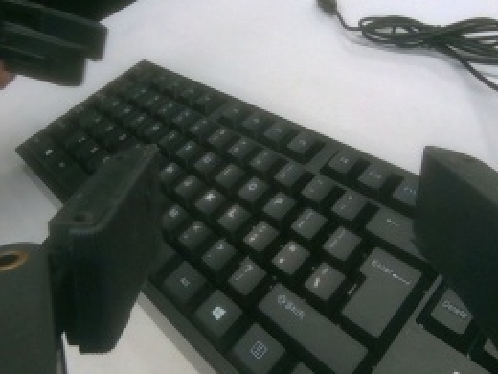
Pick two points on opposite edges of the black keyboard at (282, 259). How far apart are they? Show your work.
True size: about 12.5 cm
Edges: (192, 342), (387, 164)
Apparent size = sqrt((387 - 192)^2 + (342 - 164)^2) = 264 px
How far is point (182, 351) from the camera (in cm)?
18.8
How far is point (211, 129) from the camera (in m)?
0.267
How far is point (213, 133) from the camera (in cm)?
26.5
